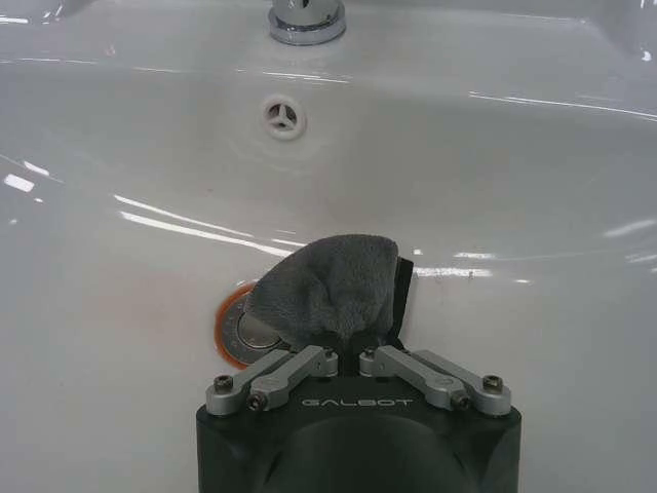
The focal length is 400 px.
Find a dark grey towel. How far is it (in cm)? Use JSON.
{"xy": [334, 287], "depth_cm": 20.6}
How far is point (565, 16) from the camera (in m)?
0.249
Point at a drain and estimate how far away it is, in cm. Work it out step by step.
Location: (283, 117)
Endpoints: (283, 96), (283, 140)
Span in the image = 140 − 96 = 44 px
True span ≈ 2.6 cm
Depth = focal length × true span / span in the image = 400 × 2.6 / 44 = 23.6 cm
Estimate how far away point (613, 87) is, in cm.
21.5
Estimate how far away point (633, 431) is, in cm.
22.0
